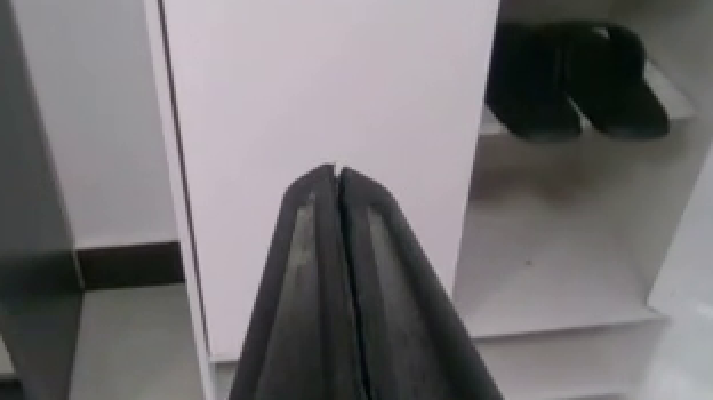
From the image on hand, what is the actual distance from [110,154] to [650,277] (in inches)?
23.01

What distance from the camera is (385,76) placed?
540 millimetres

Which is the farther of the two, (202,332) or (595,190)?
(595,190)

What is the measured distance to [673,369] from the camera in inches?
33.73

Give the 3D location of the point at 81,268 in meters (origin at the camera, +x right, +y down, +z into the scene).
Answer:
(-0.349, 0.087, 0.905)

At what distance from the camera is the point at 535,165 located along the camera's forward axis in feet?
2.998

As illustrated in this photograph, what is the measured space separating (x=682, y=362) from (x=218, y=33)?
65.6 cm

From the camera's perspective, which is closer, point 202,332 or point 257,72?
point 257,72

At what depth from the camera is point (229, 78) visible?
520mm

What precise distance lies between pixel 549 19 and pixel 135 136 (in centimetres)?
46.4

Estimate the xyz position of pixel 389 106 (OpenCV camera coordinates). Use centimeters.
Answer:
(2.3, -6.8, 55.5)

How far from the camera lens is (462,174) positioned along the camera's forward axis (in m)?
0.603

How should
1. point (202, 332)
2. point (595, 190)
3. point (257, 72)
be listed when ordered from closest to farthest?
point (257, 72) → point (202, 332) → point (595, 190)

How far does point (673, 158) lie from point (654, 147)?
36 millimetres

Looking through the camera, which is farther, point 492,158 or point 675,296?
point 492,158

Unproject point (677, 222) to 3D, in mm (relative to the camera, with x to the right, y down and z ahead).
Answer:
(285, 22, 697)

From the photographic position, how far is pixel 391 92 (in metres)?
0.549

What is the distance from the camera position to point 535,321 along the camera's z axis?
2.439 ft

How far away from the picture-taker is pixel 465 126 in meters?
0.576

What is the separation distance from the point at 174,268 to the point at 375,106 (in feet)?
1.555

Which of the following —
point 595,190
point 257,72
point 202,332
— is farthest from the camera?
point 595,190

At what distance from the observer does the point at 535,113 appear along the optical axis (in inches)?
25.61

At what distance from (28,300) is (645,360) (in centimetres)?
62.1
